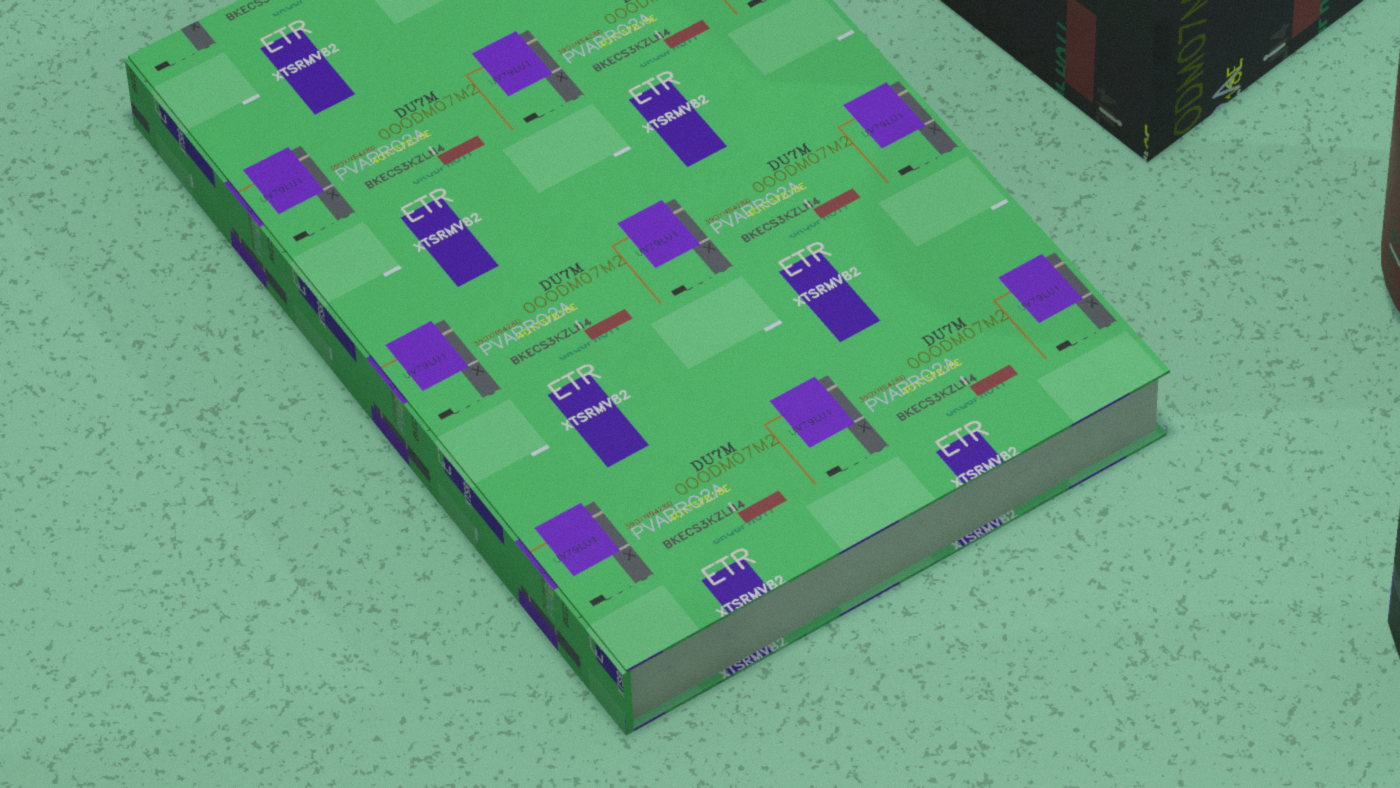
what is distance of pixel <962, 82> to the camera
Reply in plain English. Pixel <962, 82> is at a depth of 4.8 ft.
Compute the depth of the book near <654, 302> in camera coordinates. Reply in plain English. The camera sees the book near <654, 302> at a depth of 4.6 ft.
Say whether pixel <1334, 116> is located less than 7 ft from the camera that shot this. Yes
